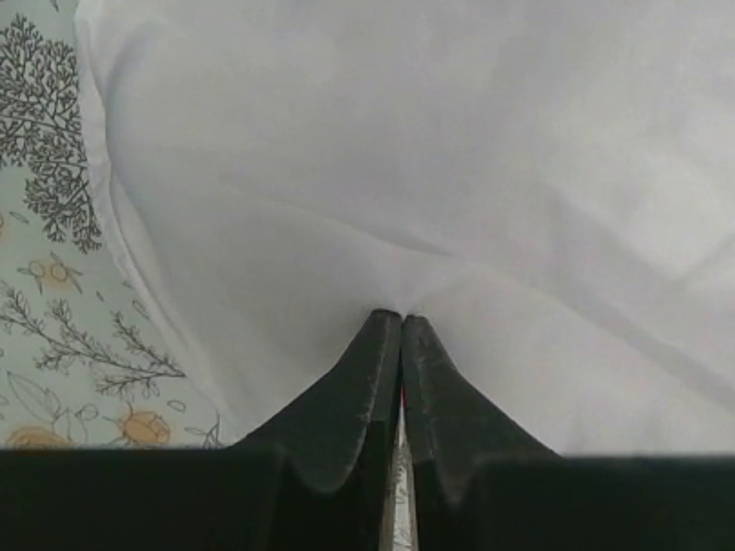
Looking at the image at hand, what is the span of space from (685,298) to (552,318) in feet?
0.11

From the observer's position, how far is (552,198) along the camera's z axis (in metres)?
0.18

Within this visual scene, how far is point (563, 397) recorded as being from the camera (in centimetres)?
20.3

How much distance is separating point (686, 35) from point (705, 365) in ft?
0.29

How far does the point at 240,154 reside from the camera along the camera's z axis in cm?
18.2

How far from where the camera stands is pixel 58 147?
0.772 feet

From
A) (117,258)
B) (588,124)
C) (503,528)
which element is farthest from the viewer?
(117,258)

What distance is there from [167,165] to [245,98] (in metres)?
0.03

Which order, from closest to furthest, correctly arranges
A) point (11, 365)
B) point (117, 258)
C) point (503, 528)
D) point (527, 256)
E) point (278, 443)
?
1. point (503, 528)
2. point (278, 443)
3. point (527, 256)
4. point (117, 258)
5. point (11, 365)

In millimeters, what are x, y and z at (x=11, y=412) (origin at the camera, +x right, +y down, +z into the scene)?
(-141, 54, 292)

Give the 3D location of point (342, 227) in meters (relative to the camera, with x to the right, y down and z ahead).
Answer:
(-0.006, -0.013, 0.185)

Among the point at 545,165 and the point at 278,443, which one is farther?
the point at 545,165

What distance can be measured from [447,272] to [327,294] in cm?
3.3

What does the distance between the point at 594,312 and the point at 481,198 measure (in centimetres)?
4.5

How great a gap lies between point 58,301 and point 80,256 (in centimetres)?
2.3

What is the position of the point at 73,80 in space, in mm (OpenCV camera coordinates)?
(-91, -61, 223)

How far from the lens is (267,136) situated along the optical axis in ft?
0.59

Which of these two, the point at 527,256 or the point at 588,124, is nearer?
the point at 588,124

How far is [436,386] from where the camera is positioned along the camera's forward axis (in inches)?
3.99

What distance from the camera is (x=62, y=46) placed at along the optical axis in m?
0.22

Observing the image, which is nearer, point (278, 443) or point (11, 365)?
point (278, 443)

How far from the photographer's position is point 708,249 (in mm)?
175

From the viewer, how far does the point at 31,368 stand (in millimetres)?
279
